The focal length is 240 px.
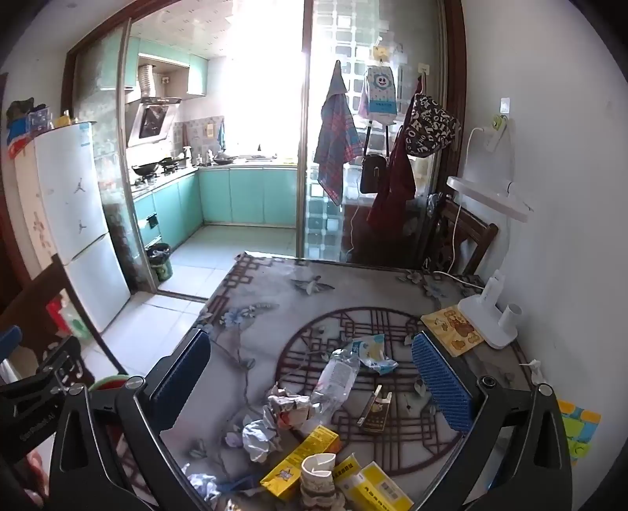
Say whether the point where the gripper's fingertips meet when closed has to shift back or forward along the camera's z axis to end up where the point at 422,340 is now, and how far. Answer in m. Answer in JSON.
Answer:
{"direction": "back", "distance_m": 0.030}

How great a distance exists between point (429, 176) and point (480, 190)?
92.4cm

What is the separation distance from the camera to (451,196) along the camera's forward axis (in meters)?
0.988

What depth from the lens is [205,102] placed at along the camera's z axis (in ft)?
8.482

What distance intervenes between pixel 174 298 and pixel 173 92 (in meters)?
2.496

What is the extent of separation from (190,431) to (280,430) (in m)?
0.162

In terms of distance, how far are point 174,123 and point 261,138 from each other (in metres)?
1.288

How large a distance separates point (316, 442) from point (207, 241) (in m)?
2.601

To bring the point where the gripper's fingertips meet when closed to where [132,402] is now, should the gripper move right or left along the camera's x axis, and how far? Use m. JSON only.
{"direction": "left", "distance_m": 0.058}

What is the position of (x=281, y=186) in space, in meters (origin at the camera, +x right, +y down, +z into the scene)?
(-0.315, -0.790, 2.587)

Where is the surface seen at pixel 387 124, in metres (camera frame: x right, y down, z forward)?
(0.334, -0.572, 0.887)

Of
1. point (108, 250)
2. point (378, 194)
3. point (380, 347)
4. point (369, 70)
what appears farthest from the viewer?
point (108, 250)

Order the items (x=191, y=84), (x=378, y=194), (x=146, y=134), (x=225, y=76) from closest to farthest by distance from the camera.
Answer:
1. (x=378, y=194)
2. (x=146, y=134)
3. (x=191, y=84)
4. (x=225, y=76)

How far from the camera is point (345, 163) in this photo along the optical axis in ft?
3.477

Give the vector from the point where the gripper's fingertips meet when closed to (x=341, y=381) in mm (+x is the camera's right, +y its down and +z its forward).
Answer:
(54, 177, 245)

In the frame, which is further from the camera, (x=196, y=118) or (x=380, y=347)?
(x=196, y=118)

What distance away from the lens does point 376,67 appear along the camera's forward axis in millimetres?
781

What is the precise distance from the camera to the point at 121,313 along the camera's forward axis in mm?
1453

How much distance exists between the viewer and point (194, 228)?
2721mm

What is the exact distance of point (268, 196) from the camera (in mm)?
2669

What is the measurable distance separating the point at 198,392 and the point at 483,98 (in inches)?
51.94

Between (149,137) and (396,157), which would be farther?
(149,137)

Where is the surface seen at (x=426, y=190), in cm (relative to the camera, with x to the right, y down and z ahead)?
(60.8, -35.0, 112.6)

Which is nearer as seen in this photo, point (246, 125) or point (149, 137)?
point (149, 137)

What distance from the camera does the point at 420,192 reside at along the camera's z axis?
116.1 cm

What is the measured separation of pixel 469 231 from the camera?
788 mm

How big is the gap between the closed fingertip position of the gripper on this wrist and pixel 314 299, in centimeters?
52.0
